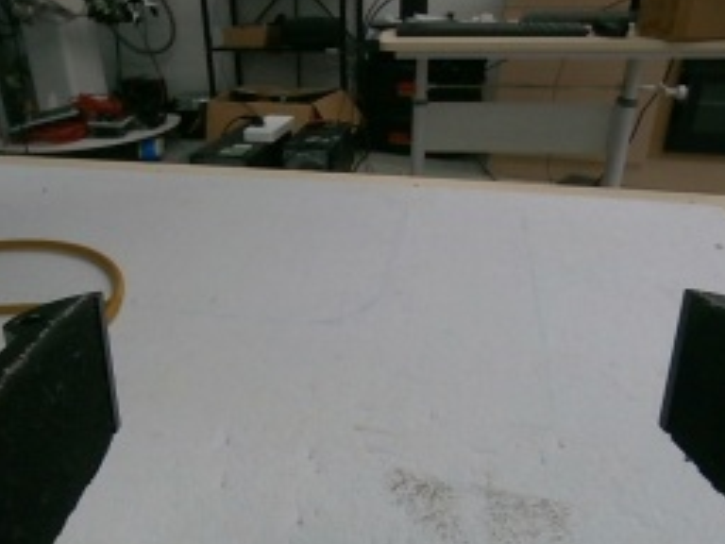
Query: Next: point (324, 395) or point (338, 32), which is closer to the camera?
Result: Point (324, 395)
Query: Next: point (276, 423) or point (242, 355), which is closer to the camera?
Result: Point (276, 423)
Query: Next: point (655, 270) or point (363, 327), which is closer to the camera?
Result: Point (363, 327)
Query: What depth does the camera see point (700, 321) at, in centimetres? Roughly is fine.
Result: About 10 centimetres
